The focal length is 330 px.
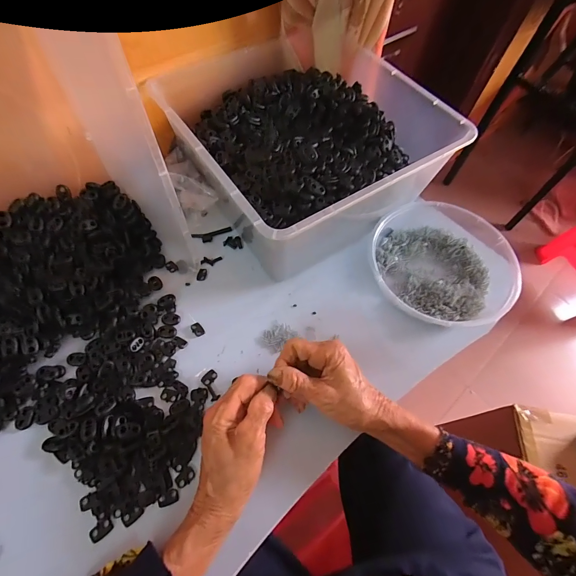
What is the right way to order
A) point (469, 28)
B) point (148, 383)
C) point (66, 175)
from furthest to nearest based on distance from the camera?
1. point (469, 28)
2. point (66, 175)
3. point (148, 383)

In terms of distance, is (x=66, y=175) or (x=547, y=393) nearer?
(x=66, y=175)

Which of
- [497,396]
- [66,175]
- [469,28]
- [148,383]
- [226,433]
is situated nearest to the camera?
[226,433]

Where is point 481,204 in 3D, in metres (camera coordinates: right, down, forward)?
(0.934, -0.400, 1.570)

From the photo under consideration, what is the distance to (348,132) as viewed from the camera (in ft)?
1.506

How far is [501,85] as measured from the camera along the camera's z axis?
1.220 meters

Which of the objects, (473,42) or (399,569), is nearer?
(399,569)

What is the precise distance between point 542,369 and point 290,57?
1461mm

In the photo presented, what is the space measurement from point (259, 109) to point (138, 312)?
319 millimetres

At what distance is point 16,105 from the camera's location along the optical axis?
0.337 m

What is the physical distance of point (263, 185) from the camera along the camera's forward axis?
1.217 ft

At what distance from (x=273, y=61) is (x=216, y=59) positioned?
0.095 m

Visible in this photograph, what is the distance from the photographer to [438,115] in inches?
16.29

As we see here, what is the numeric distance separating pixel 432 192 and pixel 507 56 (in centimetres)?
58.7

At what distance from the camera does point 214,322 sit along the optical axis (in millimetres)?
407

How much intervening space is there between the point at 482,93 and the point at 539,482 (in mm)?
1448

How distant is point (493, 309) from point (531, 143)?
1541mm

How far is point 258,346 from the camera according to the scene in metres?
0.396

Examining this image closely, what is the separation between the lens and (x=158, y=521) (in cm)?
29.9

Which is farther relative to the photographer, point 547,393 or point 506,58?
point 547,393

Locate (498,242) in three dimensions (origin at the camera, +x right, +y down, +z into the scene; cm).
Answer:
(28.6, -6.2, 44.3)

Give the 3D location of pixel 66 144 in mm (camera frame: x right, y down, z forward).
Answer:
(-255, -165, 376)

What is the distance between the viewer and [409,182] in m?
0.492
